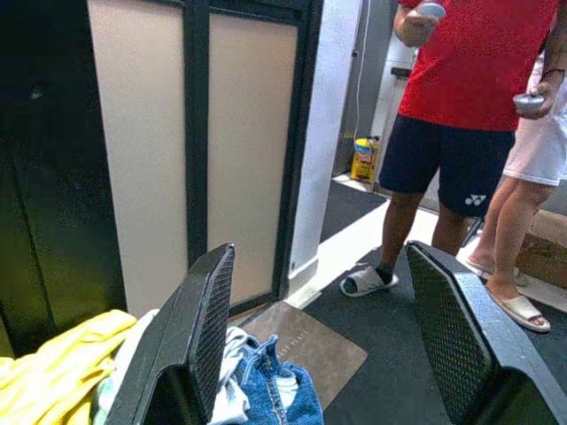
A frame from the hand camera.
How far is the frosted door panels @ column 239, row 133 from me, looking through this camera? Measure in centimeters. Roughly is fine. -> It's about 93 cm away.
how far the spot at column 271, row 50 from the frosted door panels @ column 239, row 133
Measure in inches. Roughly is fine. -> 9 in or so.
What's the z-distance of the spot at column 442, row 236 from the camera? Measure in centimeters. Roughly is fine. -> 123 cm.
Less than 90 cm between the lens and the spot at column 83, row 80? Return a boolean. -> True
